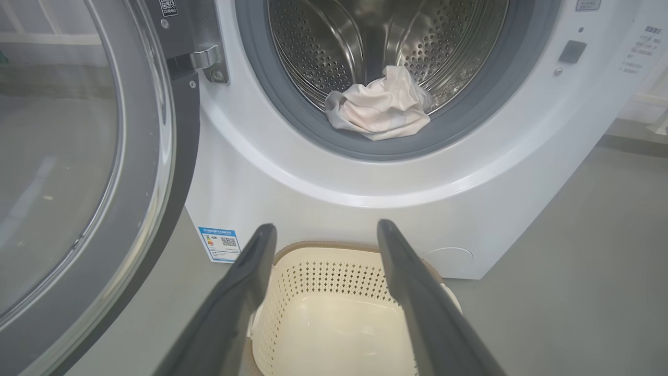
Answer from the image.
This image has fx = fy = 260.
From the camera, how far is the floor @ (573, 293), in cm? 51.2 centimeters from the camera.
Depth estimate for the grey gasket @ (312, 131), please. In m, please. Approximately 0.320 meters.
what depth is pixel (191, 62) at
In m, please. About 0.233 meters from the camera.
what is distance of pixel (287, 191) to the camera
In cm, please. Around 36.3 centimeters.
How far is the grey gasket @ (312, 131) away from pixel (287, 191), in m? Roughly 0.097 meters in a straight line.
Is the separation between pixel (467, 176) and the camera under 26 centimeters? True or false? False
